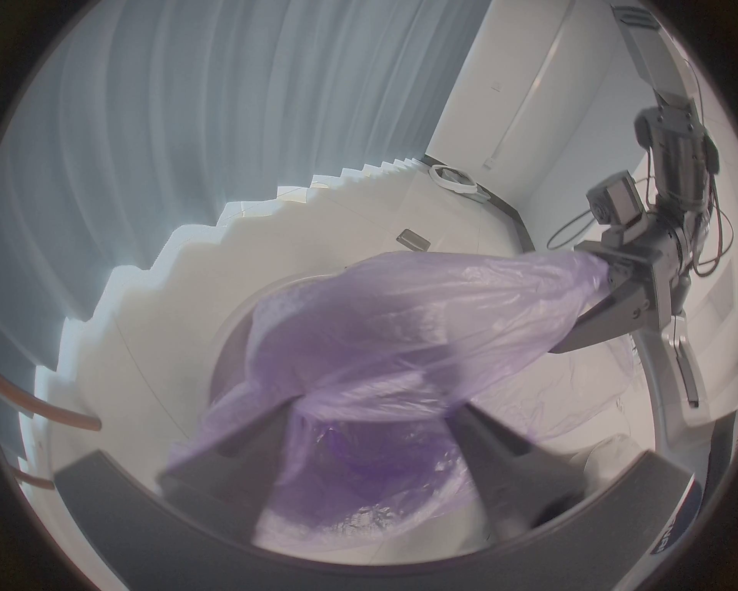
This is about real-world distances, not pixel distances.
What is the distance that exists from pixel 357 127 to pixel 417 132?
79.7cm

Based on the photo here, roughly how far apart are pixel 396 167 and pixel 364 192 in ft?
2.197

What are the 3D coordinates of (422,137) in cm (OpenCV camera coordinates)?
(45.3, -132.0, 136.4)

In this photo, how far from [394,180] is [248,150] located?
2.928 feet

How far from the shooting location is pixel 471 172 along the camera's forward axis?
1.567 metres

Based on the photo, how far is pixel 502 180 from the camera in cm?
148.0

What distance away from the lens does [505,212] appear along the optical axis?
1.628 meters

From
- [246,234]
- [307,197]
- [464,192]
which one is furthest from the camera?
[464,192]

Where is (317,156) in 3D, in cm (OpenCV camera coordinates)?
(-21.1, -58.3, 71.8)

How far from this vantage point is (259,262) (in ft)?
1.570

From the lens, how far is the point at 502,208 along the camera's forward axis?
161.8 centimetres

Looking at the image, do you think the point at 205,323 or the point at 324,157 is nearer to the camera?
the point at 205,323

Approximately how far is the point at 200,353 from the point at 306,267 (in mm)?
321

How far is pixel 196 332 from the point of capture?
0.328 metres

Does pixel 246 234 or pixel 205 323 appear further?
pixel 246 234

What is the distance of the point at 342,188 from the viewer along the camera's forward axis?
2.796ft

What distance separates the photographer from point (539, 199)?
1.249 metres

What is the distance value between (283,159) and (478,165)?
176.7 centimetres

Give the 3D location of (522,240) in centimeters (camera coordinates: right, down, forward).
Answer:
(119.0, -43.1, 127.9)

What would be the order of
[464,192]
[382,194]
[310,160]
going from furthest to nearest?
1. [464,192]
2. [382,194]
3. [310,160]

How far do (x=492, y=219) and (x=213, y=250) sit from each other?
5.534ft

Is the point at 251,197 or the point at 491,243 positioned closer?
the point at 251,197

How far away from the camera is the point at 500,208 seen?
1633mm
